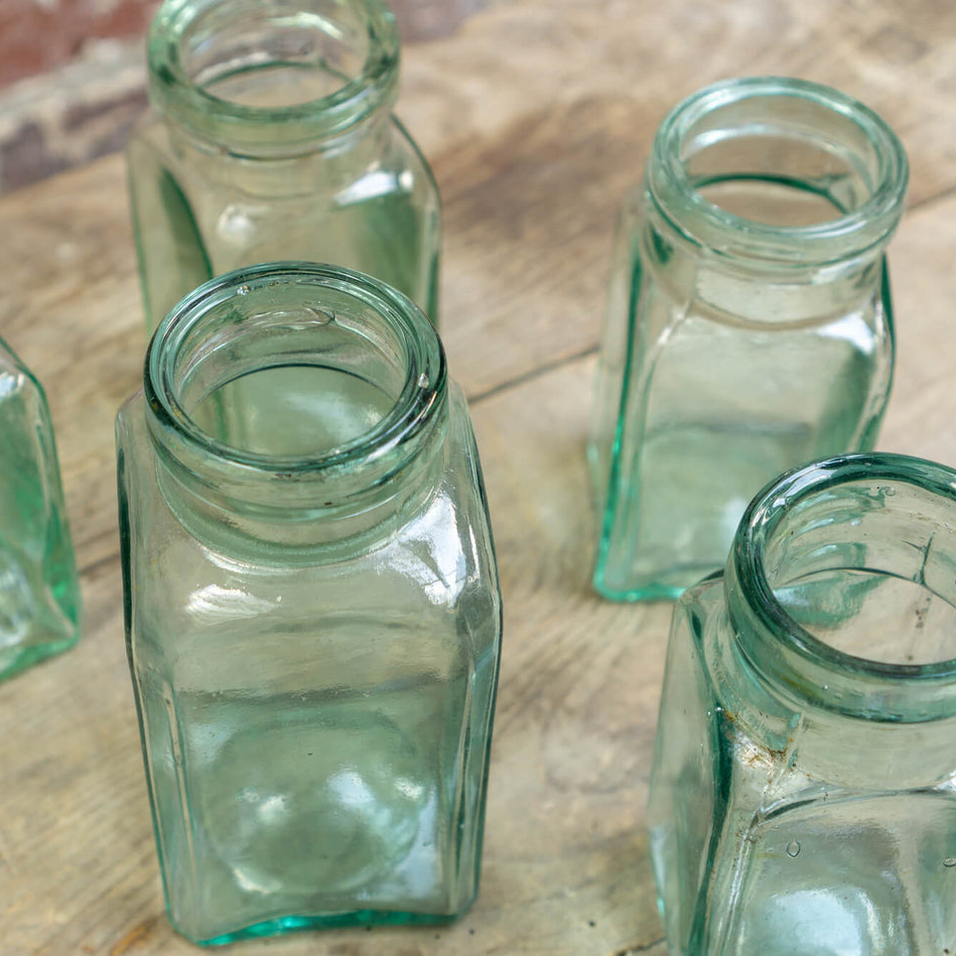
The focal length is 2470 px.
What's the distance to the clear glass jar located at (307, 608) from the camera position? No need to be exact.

It's about 439 millimetres away.

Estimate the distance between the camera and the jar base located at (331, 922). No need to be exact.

Looks like 489 millimetres.

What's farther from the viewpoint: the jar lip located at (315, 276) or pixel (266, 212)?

pixel (266, 212)

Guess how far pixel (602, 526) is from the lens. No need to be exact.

It's 540 millimetres away.

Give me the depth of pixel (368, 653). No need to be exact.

Depth: 448 millimetres.

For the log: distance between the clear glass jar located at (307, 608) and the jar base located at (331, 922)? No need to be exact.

They're about 82 millimetres apart.

